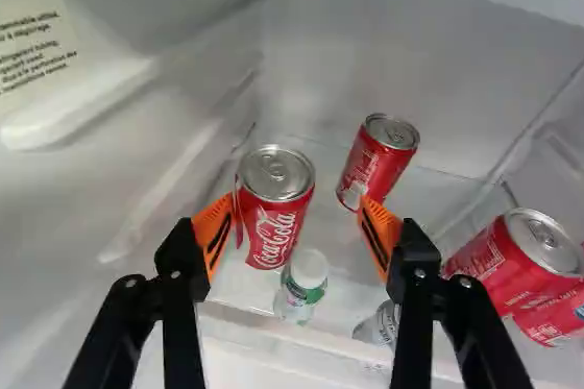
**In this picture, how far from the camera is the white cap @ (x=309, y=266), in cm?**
Around 26.7 centimeters

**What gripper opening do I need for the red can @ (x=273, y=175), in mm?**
Around 48 millimeters

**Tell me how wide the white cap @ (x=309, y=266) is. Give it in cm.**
Around 4.0 centimeters

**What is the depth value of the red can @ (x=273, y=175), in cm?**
Around 17.2 centimeters

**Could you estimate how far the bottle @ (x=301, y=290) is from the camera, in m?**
Around 0.266 meters

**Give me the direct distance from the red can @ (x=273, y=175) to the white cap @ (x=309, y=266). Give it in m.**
Around 0.143 meters

